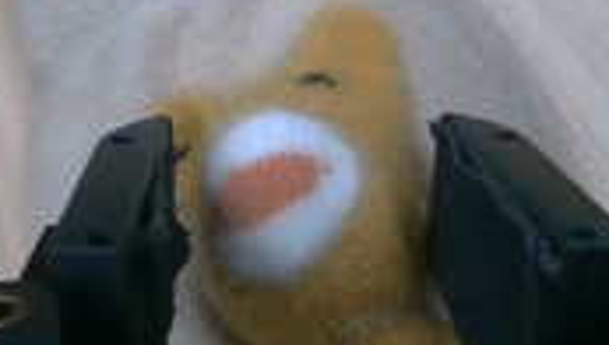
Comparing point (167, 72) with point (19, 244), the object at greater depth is point (19, 244).
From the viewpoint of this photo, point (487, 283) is 0.080 meters away.
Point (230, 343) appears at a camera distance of 0.094 meters.
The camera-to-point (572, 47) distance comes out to 0.156 meters.
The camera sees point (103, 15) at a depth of 0.132 meters.
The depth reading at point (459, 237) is 0.085 meters.
